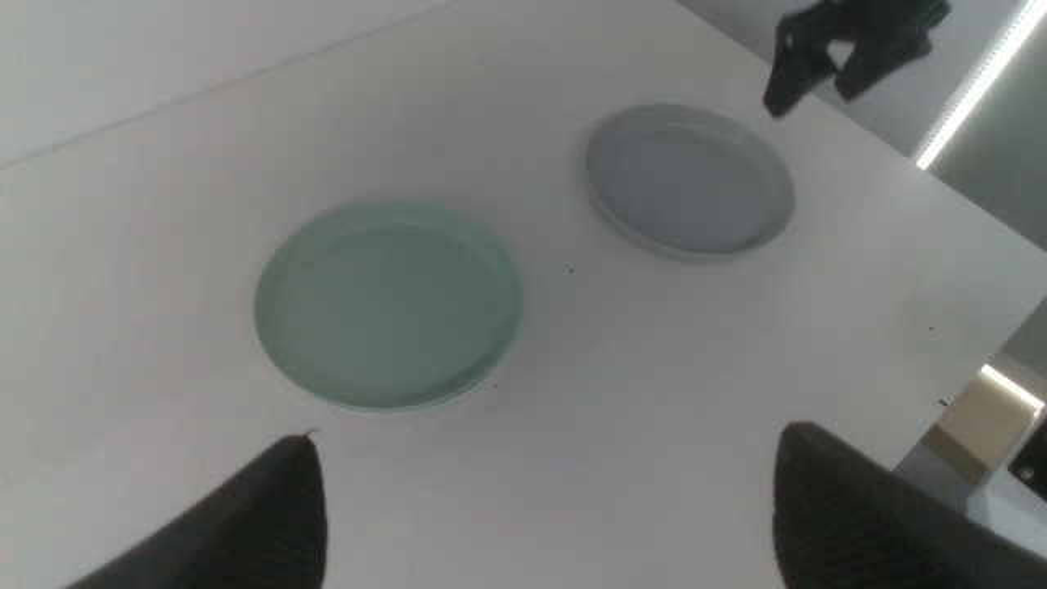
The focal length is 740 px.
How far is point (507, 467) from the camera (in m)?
0.477
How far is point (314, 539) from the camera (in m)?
0.113
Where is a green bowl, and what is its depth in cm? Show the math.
Pixel: (386, 295)
Endpoints: (256, 306), (521, 306)
Span in the image = 521 − 256 = 265 px
True span ≈ 18.5 cm
Depth = focal length × true span / span in the image = 740 × 18.5 / 265 = 51.7 cm
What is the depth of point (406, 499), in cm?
45.8
